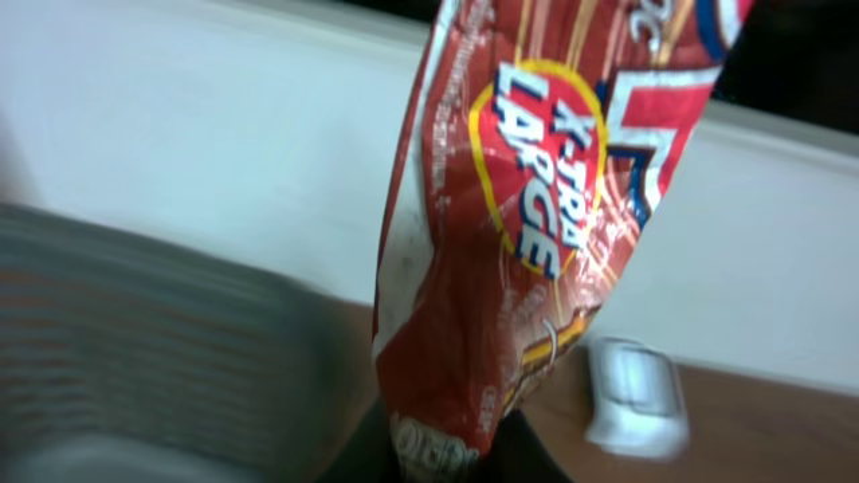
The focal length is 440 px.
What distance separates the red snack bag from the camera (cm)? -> 7.0 cm
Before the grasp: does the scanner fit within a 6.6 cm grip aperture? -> no
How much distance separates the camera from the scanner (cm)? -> 52.2 cm
